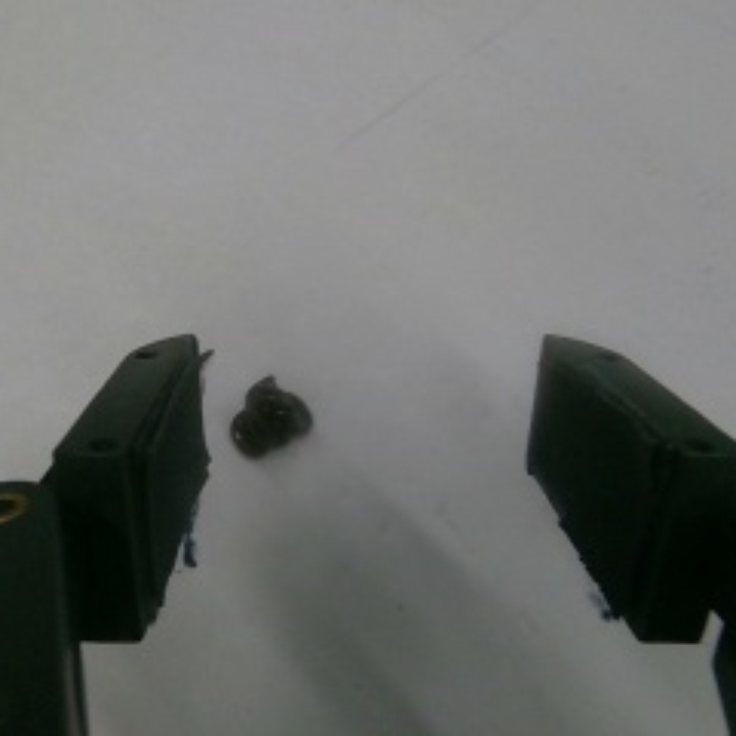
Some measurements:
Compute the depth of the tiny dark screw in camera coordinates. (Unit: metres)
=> 0.136
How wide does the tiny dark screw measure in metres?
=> 0.016
